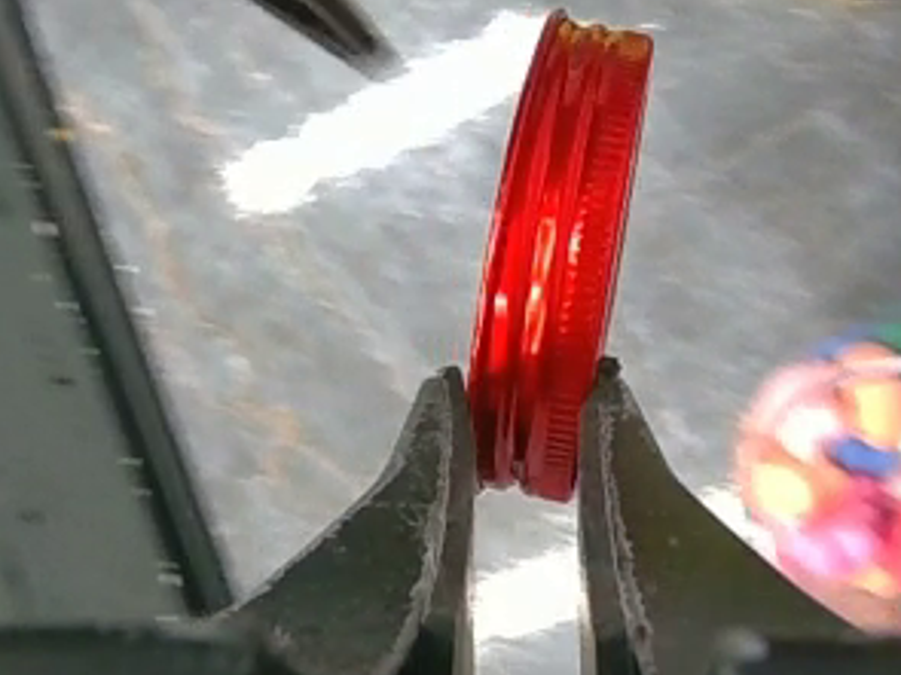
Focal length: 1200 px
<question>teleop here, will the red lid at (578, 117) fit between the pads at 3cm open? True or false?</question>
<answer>true</answer>
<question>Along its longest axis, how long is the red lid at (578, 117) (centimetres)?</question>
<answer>roughly 5.7cm</answer>
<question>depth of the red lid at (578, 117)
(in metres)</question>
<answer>roughly 0.138m</answer>
